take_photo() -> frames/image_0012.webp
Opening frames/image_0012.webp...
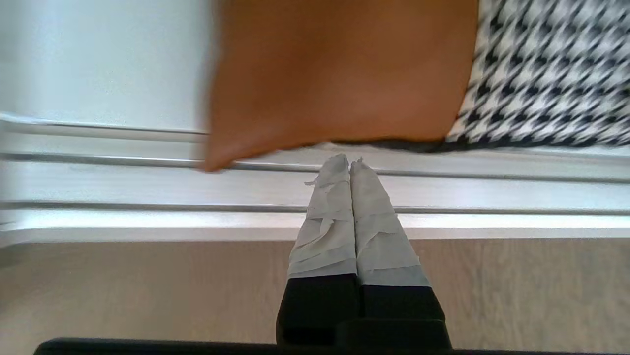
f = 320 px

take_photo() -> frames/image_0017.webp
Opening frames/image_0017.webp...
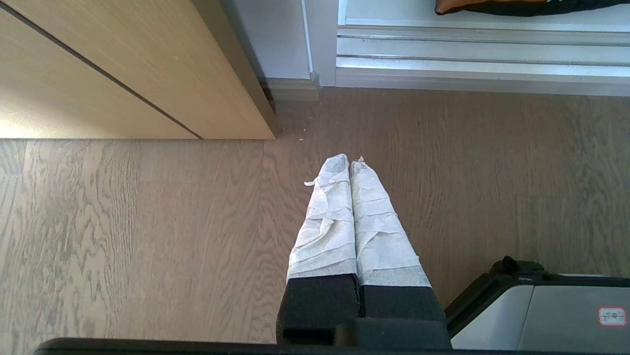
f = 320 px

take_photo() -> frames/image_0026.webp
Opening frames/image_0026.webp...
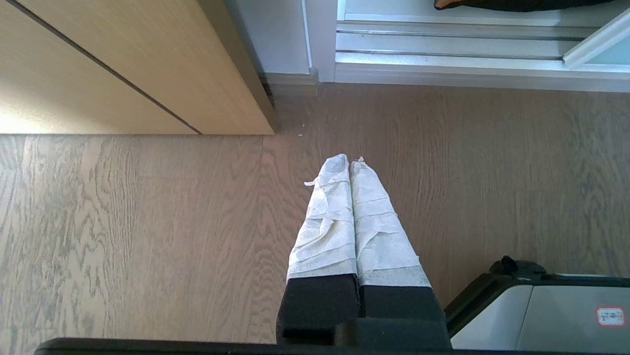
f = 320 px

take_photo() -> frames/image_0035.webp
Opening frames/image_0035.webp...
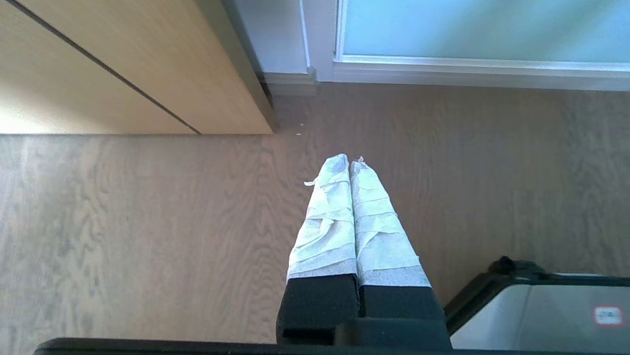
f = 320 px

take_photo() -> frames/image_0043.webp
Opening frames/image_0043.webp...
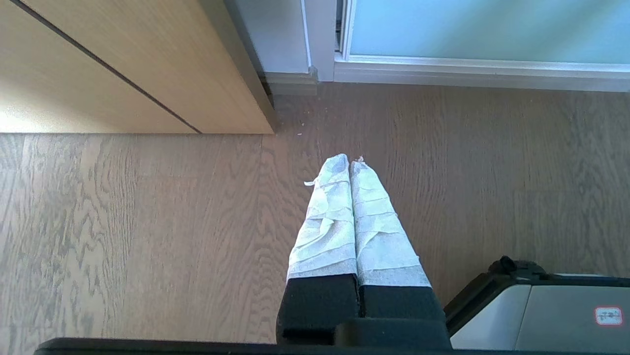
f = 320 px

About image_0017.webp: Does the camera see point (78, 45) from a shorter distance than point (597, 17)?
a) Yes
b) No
a

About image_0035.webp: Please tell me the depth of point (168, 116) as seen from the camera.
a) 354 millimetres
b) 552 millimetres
b

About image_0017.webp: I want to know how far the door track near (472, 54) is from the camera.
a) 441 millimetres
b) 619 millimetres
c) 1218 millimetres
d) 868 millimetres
b

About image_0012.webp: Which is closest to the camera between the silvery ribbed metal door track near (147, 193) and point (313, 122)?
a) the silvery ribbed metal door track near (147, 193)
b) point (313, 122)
b

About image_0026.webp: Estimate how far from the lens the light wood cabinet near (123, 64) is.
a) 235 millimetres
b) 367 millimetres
b

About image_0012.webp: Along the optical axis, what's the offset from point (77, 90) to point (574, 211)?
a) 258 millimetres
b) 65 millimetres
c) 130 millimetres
c

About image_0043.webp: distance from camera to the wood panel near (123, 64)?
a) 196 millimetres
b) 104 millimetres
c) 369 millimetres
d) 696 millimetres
c

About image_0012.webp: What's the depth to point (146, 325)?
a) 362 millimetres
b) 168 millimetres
a

